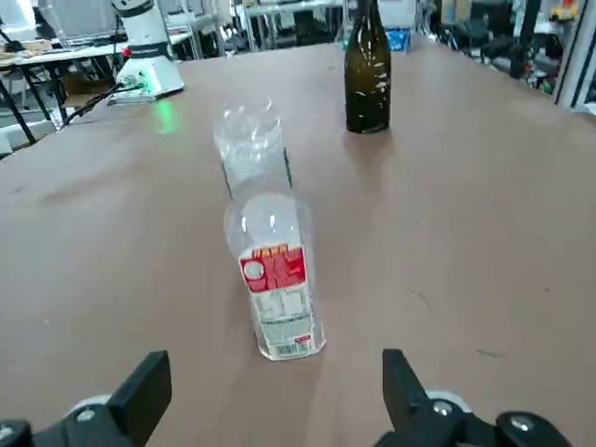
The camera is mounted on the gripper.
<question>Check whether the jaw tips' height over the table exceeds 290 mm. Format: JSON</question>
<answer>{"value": false}</answer>
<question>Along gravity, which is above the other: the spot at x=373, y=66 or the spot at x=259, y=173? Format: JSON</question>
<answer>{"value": "spot at x=259, y=173"}</answer>
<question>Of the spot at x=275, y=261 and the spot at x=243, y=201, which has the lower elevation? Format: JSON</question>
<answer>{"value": "spot at x=275, y=261"}</answer>
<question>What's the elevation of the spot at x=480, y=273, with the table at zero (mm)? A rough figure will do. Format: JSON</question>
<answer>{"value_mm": 0}</answer>
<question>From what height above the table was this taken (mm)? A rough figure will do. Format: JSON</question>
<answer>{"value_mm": 255}</answer>
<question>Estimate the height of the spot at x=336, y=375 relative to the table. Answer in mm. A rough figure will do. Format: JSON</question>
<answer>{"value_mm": 0}</answer>
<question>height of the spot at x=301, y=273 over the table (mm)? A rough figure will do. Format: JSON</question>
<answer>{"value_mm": 94}</answer>
